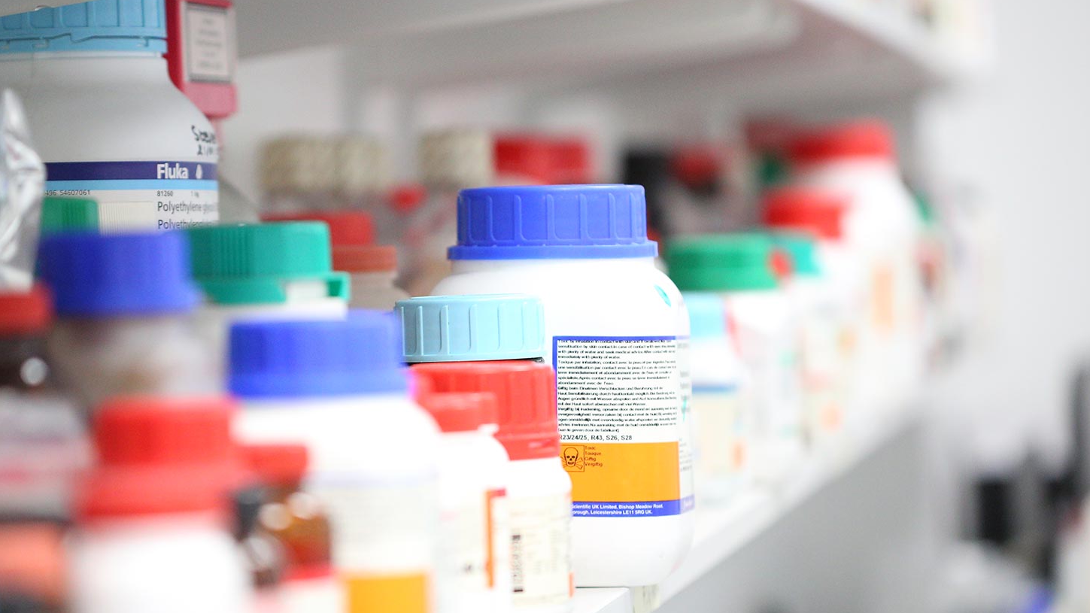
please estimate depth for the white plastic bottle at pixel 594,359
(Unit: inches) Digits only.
49.2

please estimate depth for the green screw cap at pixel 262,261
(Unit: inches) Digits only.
42.2

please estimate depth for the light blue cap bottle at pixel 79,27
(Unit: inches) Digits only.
48.0

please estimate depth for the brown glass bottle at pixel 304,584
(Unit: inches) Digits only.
37.6

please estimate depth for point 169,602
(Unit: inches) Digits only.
33.9

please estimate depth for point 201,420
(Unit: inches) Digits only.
35.2

